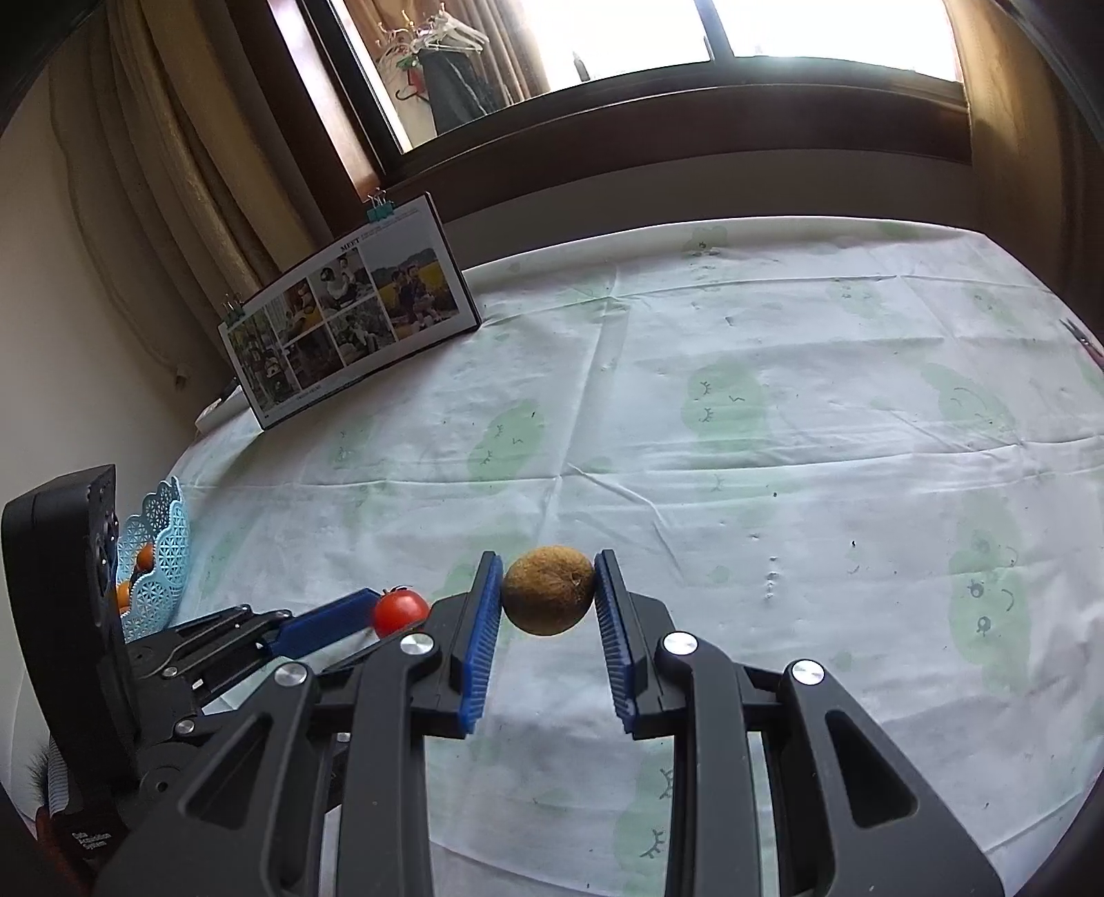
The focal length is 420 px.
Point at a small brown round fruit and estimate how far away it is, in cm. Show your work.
Location: (550, 584)
Edge pixels: (547, 546), (547, 635)
Apparent span = 635 − 546 = 89 px
True span ≈ 2.5 cm
Distance from the camera = focal length × true span / apparent span = 420 × 2.5 / 89 = 11.8 cm
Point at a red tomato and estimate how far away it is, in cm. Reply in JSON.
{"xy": [400, 608], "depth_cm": 15.9}
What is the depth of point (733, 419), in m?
0.196
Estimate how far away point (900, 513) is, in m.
0.127
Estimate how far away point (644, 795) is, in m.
0.099
